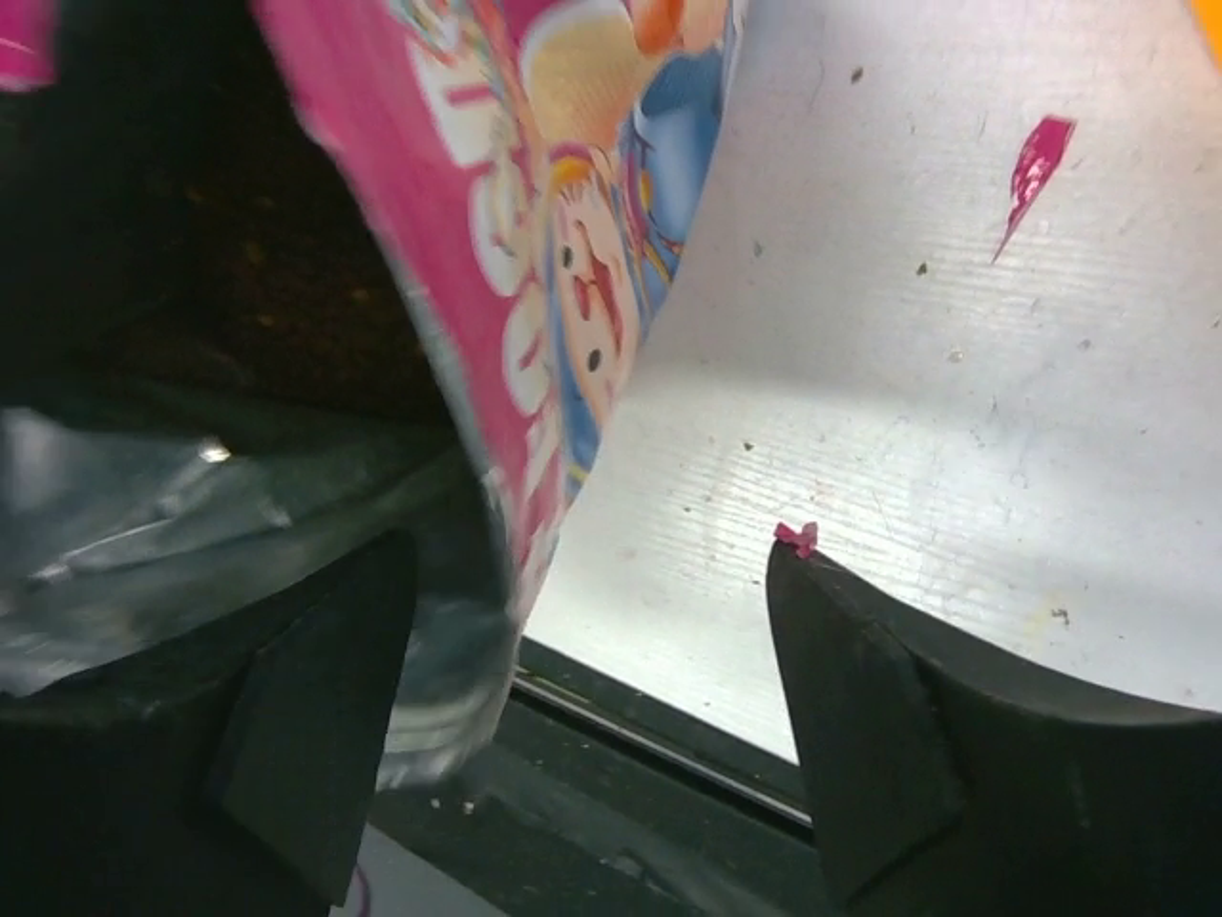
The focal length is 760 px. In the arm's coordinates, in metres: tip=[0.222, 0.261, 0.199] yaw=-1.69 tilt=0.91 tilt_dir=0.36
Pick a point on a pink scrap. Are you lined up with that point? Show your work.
Pink scrap: at (1041, 153)
Where the gripper would land if it went straight down: (840, 463)
Gap right in the picture ≈ 0.071 m
Gap up in the picture ≈ 0.117 m
Picture right, in the arm's axes = (cos(yaw), sin(yaw)) = (cos(-1.69), sin(-1.69)) = (-0.119, -0.993)
Picture up, in the arm's axes = (-sin(yaw), cos(yaw)) = (0.993, -0.119)
Move = gap right × picture right + gap up × picture up = 0.071 × (-0.119, -0.993) + 0.117 × (0.993, -0.119) = (0.108, -0.084) m
Target = tip + move = (0.222, 0.261) + (0.108, -0.084) = (0.330, 0.177) m
Distance to move = √(0.108² + (-0.084)²) = 0.137 m
Lined up (within 0.02 m)? 0.137 ≥ 0.02, so no
